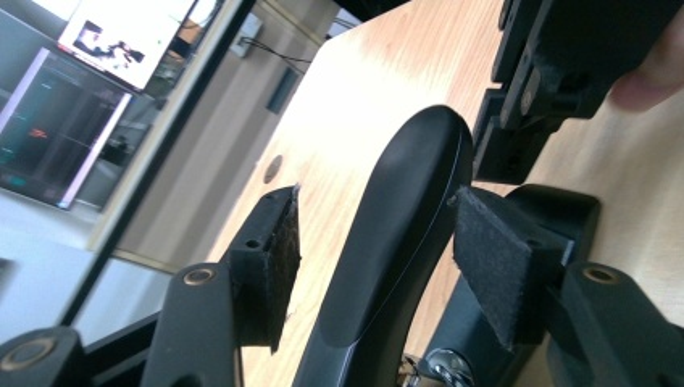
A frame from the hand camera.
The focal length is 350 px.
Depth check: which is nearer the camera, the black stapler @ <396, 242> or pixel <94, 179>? black stapler @ <396, 242>
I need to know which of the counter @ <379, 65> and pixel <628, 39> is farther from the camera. counter @ <379, 65>
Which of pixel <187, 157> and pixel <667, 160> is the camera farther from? pixel <187, 157>
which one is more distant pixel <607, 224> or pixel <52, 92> pixel <52, 92>
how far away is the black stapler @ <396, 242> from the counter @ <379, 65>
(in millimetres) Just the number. 335
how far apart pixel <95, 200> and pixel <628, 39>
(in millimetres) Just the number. 2241
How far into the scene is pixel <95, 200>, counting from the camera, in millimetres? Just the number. 1851
